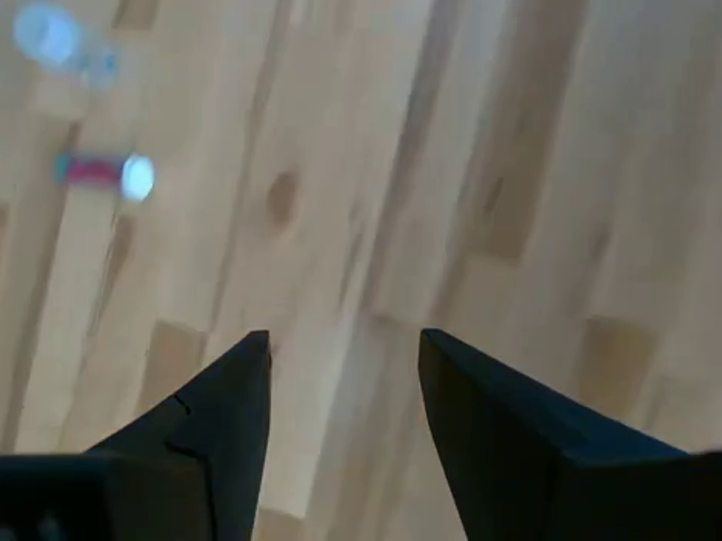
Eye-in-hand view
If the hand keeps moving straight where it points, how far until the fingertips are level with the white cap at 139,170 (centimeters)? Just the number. 24.1
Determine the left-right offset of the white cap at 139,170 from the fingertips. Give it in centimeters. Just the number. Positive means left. 12.3
